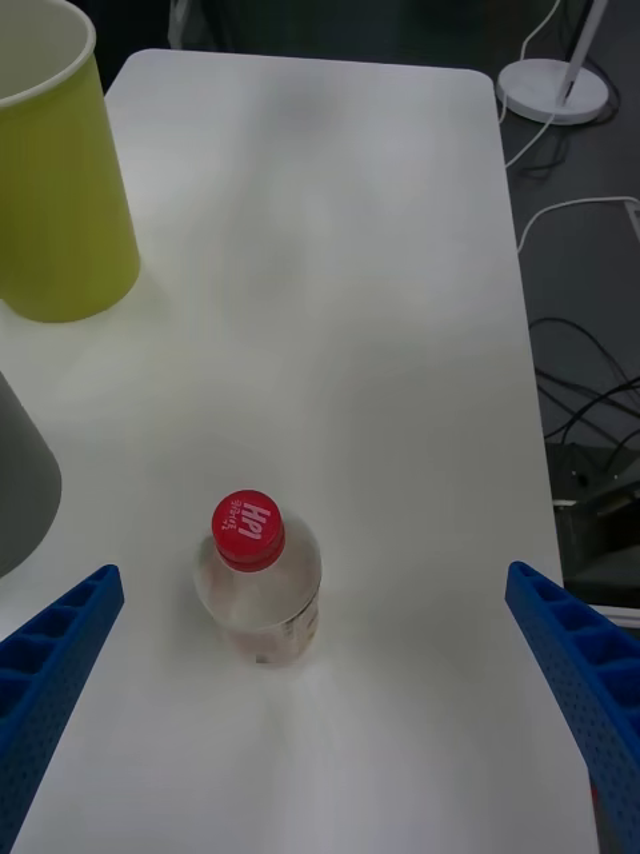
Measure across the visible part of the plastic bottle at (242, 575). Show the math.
Real span ≈ 6.3 cm
Opposite edges: (197, 572), (319, 582)
Span in pixels = √((319 − 197)² + (582 − 572)²) = 122 px
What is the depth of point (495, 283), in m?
0.610
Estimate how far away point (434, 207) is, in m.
0.683
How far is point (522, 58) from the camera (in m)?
2.538
